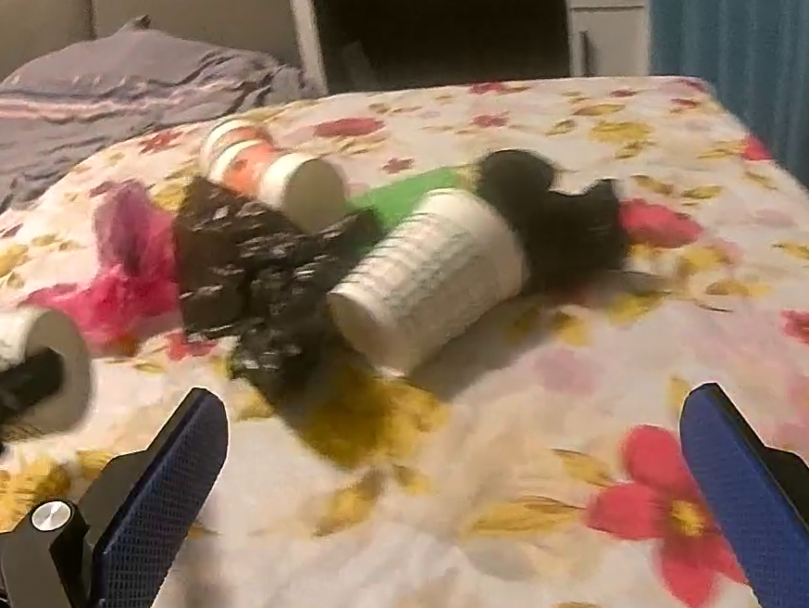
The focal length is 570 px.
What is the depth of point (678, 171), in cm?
42.8
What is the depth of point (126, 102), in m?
1.434
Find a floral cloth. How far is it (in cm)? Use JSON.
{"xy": [462, 599], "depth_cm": 16.8}
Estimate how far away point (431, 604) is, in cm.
16.7
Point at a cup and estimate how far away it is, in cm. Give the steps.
Pixel: (452, 259)
Edge pixels: (362, 354), (500, 216)
Apparent size = sqrt((500 - 362)^2 + (354 - 216)^2) = 195 px
True size ≈ 9.3 cm
Distance = focal length * true size / apparent size = 570 * 9.3 / 195 = 27.2 cm
